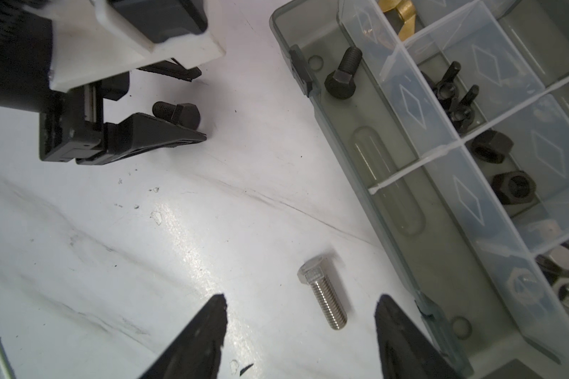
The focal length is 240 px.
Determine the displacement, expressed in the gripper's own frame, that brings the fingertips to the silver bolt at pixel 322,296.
1.6 cm right, then 7.2 cm down, then 6.5 cm forward
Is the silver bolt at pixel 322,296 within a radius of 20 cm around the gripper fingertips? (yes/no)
yes
